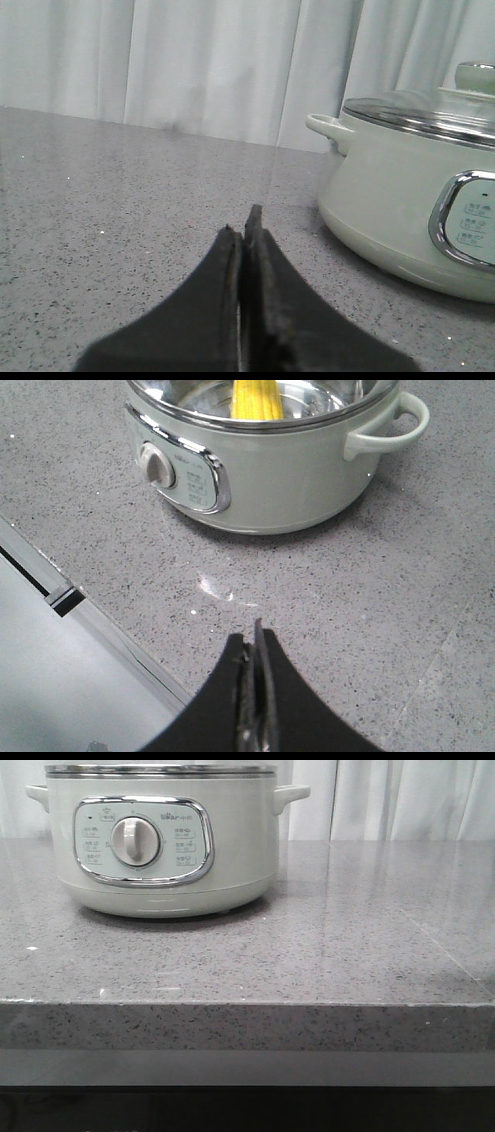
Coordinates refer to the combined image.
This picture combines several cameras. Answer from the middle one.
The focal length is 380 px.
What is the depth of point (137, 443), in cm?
33.0
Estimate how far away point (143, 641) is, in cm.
31.9
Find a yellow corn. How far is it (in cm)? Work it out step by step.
Location: (255, 399)
Endpoints: (231, 400), (281, 400)
Span in pixels = 281 − 231 = 50 px
Real span ≈ 4.7 cm
Depth = focal length × real span ÷ span in pixels = 380 × 4.7 ÷ 50 = 35.7 cm
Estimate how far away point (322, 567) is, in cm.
35.7
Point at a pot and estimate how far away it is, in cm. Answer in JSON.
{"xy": [271, 481], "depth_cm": 29.4}
